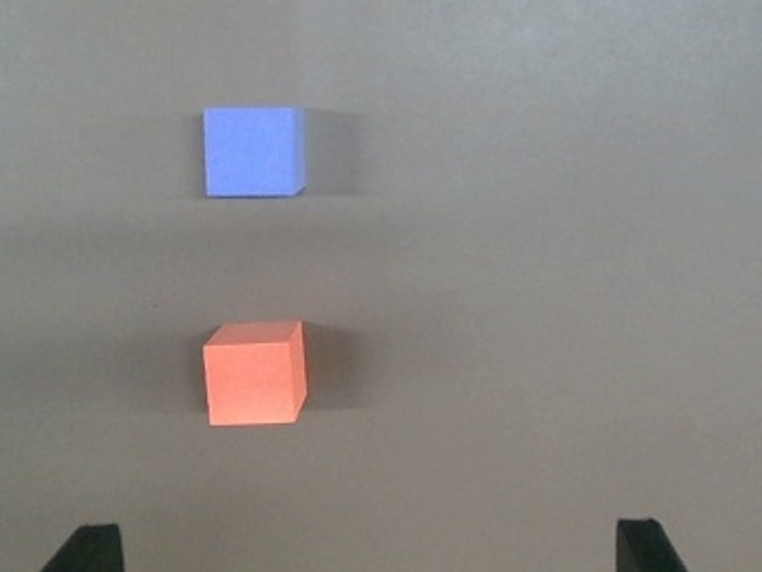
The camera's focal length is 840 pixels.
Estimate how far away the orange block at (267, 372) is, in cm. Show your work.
Real span ≈ 7.1 cm
Endpoints: (206, 376), (306, 370)
Span in pixels = √((306 − 206)² + (376 − 370)²) = 100 px
Depth = focal length × real span / span in pixels = 840 × 7.1 / 100 = 59.6 cm
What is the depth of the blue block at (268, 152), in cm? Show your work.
Real span ≈ 6.7 cm
Endpoints: (206, 152), (303, 152)
Span in pixels = 303 − 206 = 97 px
Depth = focal length × real span / span in pixels = 840 × 6.7 / 97 = 58.0 cm
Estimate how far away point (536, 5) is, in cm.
61.0
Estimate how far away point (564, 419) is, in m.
0.67
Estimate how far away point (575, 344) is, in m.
0.66
